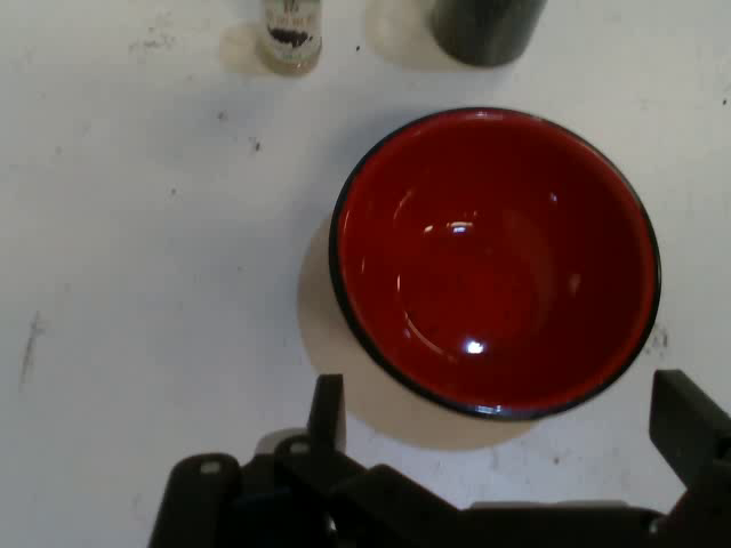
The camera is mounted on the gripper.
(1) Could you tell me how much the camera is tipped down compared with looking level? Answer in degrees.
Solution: 68
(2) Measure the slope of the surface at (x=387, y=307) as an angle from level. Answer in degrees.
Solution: 52
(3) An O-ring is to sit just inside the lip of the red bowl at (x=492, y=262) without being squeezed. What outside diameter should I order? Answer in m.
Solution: 0.146
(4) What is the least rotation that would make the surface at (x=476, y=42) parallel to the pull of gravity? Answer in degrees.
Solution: 1
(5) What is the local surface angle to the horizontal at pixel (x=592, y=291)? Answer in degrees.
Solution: 61
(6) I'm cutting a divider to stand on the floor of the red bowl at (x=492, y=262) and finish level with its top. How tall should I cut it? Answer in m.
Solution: 0.057
